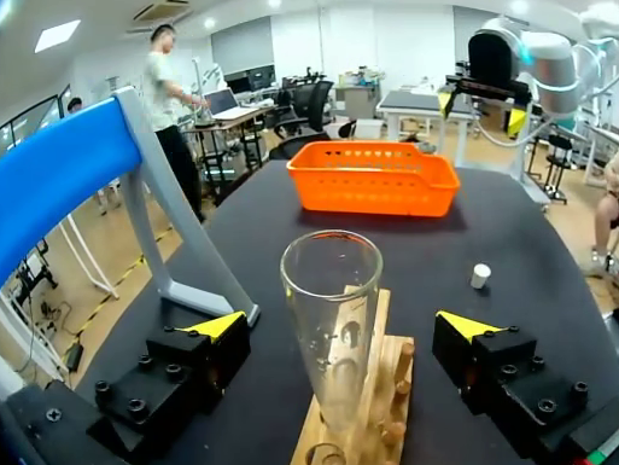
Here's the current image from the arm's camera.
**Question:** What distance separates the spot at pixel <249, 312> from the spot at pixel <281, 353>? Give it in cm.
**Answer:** Around 6.0 centimeters.

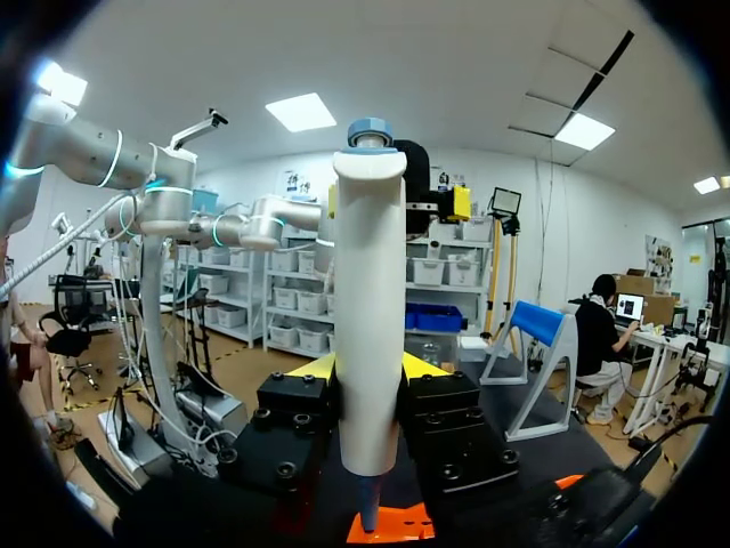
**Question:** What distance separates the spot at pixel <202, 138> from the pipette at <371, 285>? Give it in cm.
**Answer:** Around 367.4 centimeters.

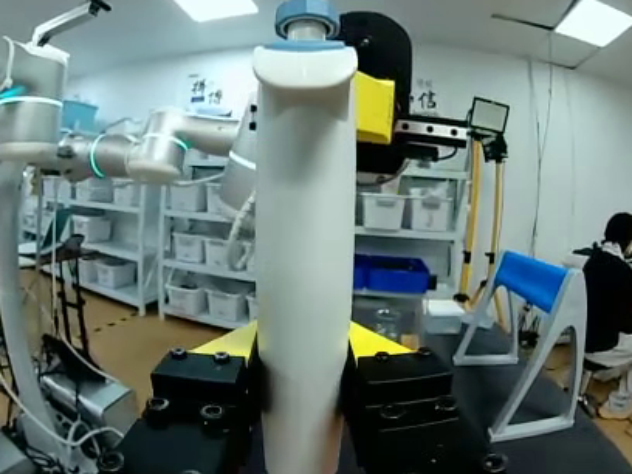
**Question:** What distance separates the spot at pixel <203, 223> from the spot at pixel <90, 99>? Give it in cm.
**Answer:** Around 244.0 centimeters.

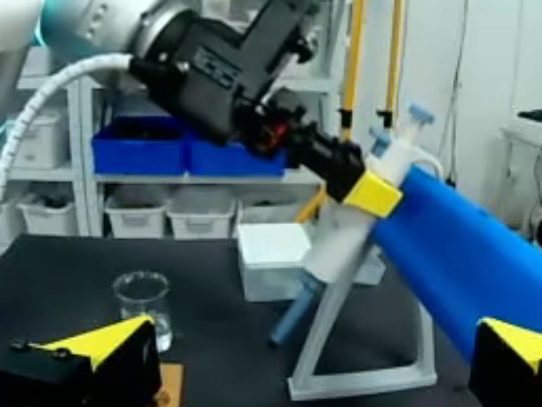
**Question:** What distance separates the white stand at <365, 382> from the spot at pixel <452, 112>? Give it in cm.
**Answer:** Around 237.4 centimeters.

